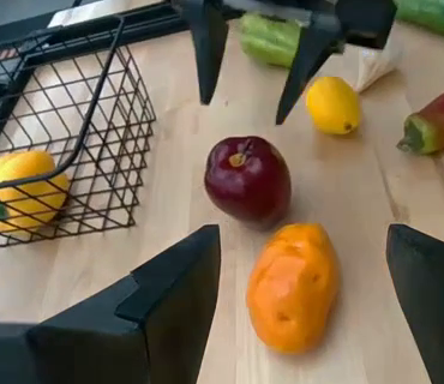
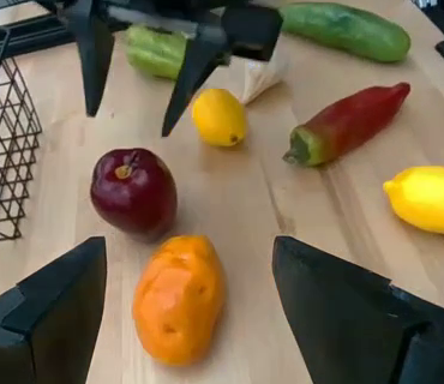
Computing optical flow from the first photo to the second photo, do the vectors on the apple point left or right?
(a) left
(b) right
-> a
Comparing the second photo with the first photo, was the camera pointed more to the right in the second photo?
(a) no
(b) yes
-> b
